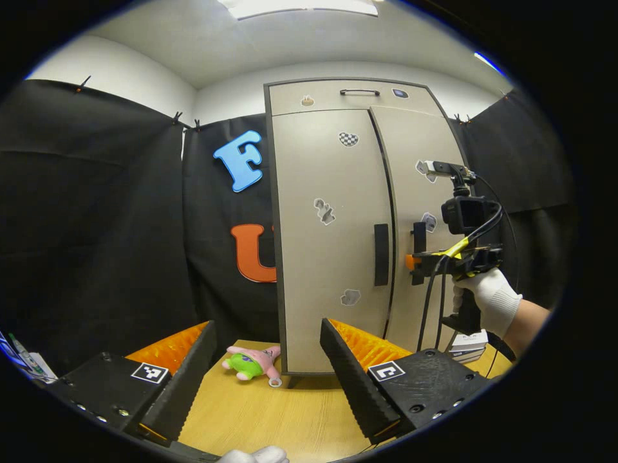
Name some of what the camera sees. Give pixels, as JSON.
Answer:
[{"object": "light wooden worktop", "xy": [261, 411]}, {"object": "white wall", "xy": [120, 74]}, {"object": "bright ceiling light panel", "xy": [300, 7]}, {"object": "pale ceiling", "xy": [223, 45]}]

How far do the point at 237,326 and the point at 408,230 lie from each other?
937 mm

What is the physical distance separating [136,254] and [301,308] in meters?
0.62

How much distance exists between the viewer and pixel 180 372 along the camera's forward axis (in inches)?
2.35

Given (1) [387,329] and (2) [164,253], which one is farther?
(2) [164,253]

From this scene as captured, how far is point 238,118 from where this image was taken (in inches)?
34.94

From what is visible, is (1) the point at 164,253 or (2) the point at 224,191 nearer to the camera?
(1) the point at 164,253

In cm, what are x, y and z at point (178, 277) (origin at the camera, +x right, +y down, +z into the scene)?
(-56.9, 23.5, 75.8)

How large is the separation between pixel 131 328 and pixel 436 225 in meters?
1.04

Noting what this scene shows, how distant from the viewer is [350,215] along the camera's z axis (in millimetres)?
443

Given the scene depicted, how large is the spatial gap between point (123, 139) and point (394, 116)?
2.999 ft

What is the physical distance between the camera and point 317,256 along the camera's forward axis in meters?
0.45

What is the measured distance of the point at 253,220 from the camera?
35.70 inches

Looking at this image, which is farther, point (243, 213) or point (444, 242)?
point (243, 213)

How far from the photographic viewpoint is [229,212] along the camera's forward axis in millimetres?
901

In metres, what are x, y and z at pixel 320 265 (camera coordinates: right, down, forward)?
(0.028, 0.086, 0.449)

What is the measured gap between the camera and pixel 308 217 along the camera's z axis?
0.45 metres

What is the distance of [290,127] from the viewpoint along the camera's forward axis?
0.44 metres
